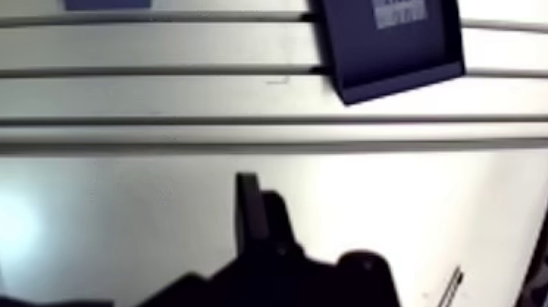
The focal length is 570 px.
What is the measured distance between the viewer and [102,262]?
569 mm

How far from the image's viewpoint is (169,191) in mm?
545

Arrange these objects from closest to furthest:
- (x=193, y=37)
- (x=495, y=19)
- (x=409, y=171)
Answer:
(x=193, y=37)
(x=495, y=19)
(x=409, y=171)

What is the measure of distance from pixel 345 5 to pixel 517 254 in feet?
1.25

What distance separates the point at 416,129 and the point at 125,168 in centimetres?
29.3

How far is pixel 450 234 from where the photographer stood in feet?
2.01

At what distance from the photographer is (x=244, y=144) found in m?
0.55

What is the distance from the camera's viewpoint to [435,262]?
627 mm

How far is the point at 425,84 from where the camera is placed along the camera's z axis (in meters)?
0.51

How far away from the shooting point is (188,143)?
0.54 metres

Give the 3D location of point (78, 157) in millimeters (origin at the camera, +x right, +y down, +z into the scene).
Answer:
(-186, 5, 516)

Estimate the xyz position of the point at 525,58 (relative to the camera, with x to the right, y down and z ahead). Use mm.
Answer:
(267, -96, 546)

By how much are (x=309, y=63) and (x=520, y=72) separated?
23.5 cm

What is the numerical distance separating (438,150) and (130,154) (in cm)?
31.0

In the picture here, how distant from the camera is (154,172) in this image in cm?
53.4

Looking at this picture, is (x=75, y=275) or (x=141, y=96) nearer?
(x=141, y=96)

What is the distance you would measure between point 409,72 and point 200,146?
211 millimetres

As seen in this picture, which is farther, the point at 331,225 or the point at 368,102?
the point at 331,225

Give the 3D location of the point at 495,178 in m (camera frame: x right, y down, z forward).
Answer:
(0.246, 0.030, 0.590)

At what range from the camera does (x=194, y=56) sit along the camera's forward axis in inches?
19.76

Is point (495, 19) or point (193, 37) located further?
point (495, 19)

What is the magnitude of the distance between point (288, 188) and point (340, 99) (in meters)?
0.10

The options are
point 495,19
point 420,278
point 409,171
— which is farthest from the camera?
point 420,278
